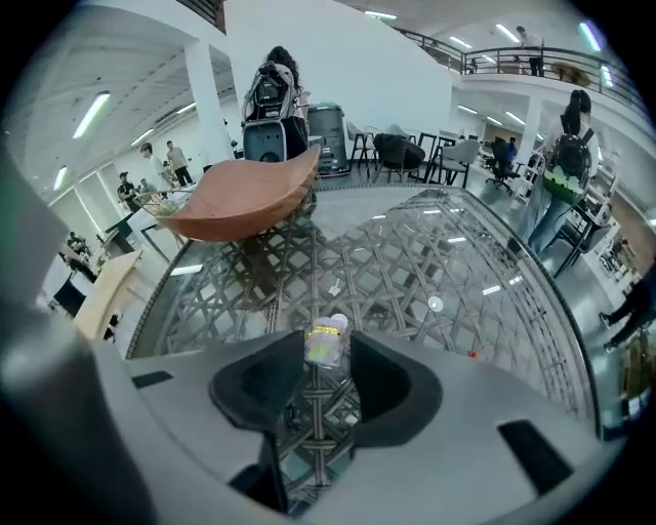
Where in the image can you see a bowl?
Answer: (252, 200)
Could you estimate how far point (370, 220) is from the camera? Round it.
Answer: About 24 cm.
